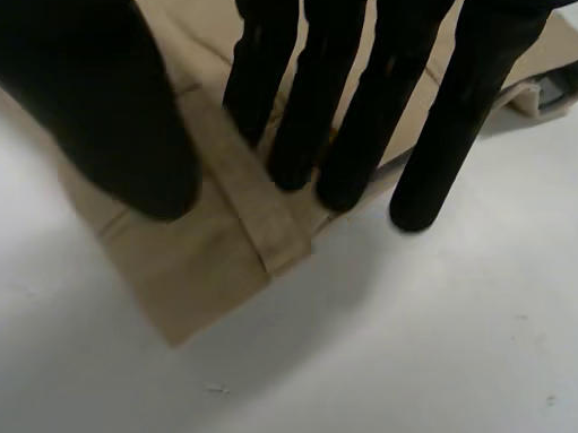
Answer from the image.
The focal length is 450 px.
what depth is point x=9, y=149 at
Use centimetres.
14.9 centimetres
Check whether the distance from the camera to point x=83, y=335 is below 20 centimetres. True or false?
True
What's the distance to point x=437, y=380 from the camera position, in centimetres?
16.3 centimetres
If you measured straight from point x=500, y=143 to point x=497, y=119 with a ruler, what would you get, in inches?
0.8 inches
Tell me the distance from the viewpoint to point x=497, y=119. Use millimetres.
281 millimetres
